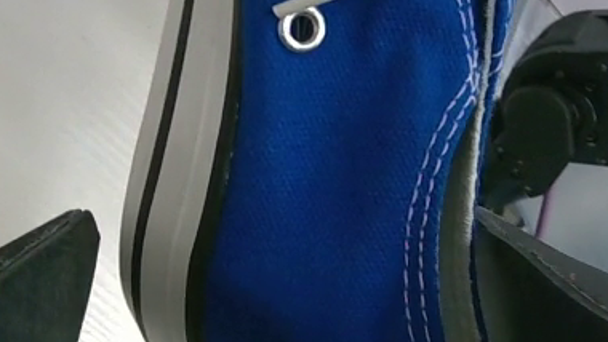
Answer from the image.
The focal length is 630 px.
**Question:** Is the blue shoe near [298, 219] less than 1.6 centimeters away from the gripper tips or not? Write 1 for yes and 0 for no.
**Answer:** 0

